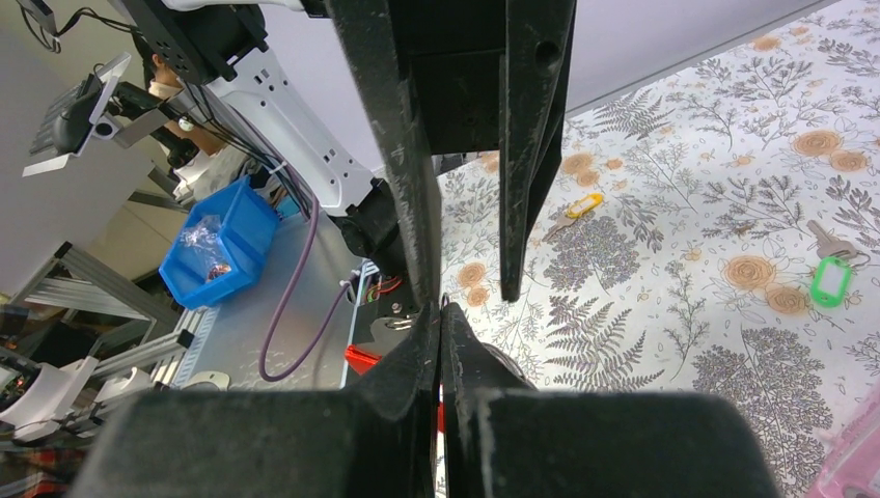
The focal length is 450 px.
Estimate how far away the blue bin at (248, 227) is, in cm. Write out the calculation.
Real size ≈ 24.2 cm
Edges: (164, 280), (275, 213)
Apparent size = sqrt((275 - 164)^2 + (280 - 213)^2) = 130 px
Depth = focal length * real size / apparent size = 450 * 24.2 / 130 = 83.8 cm
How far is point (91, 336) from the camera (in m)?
2.480
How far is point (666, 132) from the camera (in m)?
0.589
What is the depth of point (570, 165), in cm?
63.8
